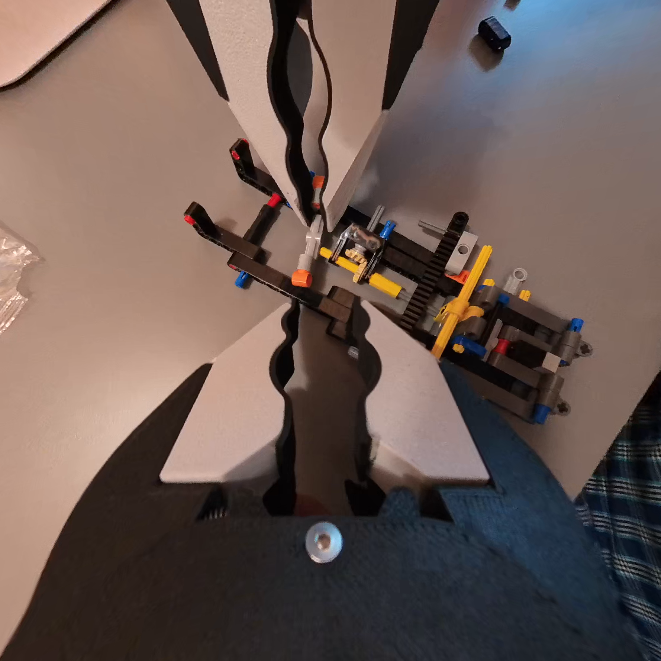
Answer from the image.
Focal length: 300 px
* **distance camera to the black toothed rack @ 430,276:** 15.7 cm.
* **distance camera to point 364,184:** 17.9 cm.
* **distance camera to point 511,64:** 20.0 cm.
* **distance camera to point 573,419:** 15.6 cm.
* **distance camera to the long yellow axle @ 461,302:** 14.1 cm.
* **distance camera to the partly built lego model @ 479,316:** 14.2 cm.
